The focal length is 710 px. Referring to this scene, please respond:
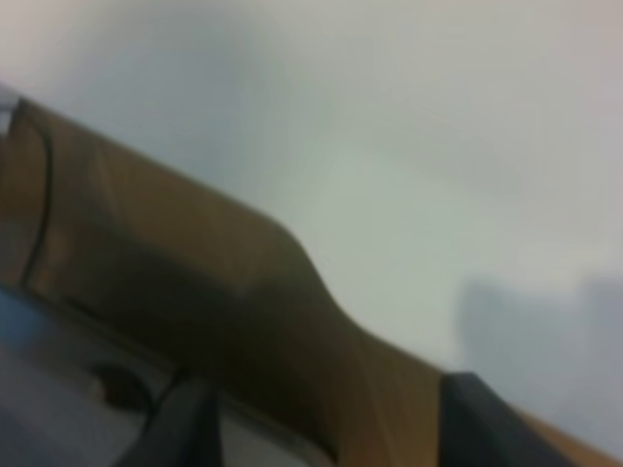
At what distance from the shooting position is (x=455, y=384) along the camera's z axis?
4.32 inches

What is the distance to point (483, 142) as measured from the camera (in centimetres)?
30.8

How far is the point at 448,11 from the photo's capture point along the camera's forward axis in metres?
0.317

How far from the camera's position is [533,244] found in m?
0.300

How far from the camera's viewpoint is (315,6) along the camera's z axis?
32.5 centimetres

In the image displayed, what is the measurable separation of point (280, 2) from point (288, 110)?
2.01 inches

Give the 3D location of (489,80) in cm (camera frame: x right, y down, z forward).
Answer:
(7.7, -6.6, 31.1)

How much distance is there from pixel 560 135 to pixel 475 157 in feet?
0.117

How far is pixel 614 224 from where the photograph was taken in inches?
11.67

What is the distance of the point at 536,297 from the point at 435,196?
0.192 feet

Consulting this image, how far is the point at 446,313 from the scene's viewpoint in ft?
0.987

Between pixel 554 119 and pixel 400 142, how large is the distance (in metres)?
0.065

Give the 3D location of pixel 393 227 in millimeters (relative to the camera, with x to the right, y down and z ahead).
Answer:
(35, -3, 308)

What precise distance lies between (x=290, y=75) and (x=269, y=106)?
17mm

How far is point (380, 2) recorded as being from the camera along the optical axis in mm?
322

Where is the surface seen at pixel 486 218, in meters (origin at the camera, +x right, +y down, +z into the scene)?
(0.074, -0.006, 0.303)

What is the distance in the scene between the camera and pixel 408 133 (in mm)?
312

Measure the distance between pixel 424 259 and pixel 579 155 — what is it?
77mm
